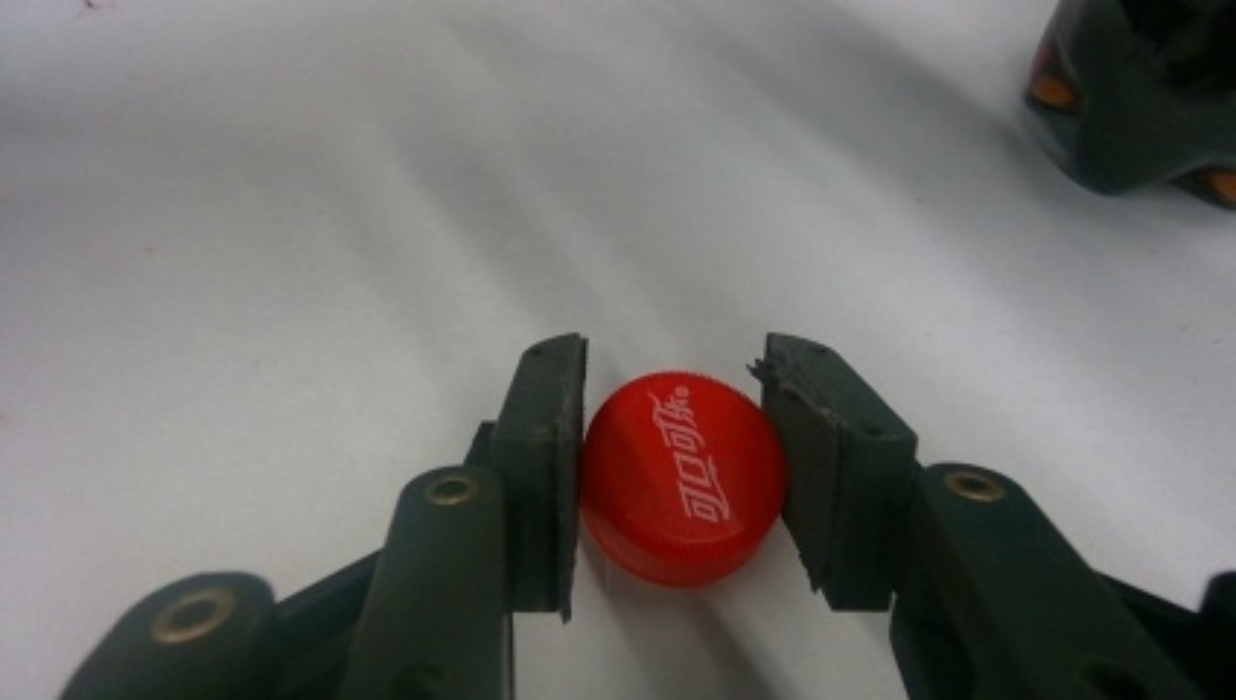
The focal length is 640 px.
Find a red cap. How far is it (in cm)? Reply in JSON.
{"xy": [683, 459], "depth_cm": 7.9}
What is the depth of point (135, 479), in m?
0.114
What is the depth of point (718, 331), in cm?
12.4
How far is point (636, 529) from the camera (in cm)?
7.5
